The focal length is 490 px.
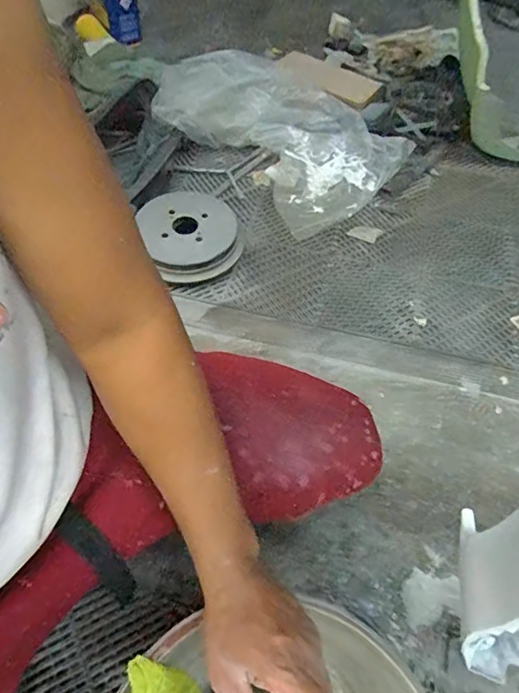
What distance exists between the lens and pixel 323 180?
1233mm

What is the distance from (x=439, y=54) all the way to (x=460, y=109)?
32.2 centimetres

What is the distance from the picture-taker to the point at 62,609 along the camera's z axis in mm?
431

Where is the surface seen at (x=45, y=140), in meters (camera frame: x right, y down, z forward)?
(-0.123, -0.119, 0.286)

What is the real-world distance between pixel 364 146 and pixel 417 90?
0.969ft

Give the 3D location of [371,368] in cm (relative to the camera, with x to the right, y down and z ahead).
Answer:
(21.8, 4.3, 96.0)

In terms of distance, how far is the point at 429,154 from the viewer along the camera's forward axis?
1277 millimetres

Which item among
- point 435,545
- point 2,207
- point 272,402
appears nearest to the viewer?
point 2,207

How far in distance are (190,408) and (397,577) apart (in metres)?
0.560

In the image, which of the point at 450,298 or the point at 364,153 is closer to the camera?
the point at 450,298

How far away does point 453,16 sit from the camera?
151.9 centimetres

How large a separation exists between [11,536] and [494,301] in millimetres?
966

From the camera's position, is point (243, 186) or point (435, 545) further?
point (243, 186)

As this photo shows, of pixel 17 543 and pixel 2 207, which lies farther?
pixel 17 543

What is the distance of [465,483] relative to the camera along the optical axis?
0.849 meters

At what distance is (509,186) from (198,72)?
84.8 cm

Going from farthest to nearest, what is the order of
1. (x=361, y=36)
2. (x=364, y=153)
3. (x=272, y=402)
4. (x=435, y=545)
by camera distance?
(x=361, y=36) → (x=364, y=153) → (x=435, y=545) → (x=272, y=402)

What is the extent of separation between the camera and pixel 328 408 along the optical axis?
0.528m

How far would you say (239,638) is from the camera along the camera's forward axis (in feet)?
1.278

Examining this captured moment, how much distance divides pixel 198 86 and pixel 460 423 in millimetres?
1004

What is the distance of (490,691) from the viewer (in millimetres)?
678

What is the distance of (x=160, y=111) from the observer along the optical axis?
1.175m

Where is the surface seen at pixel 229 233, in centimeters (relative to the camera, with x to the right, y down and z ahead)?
(-6.3, -23.8, 103.9)
